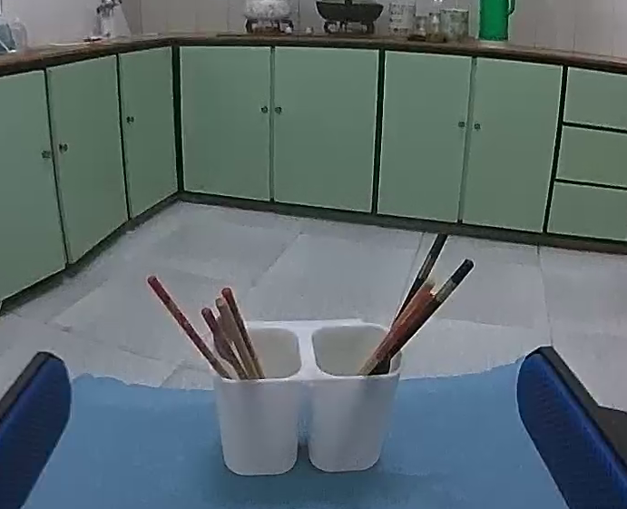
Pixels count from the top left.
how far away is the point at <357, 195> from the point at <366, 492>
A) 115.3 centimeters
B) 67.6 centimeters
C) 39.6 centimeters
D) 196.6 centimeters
D)
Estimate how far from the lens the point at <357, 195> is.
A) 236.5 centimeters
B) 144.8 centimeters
A)
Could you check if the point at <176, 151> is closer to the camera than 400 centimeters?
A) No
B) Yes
B)
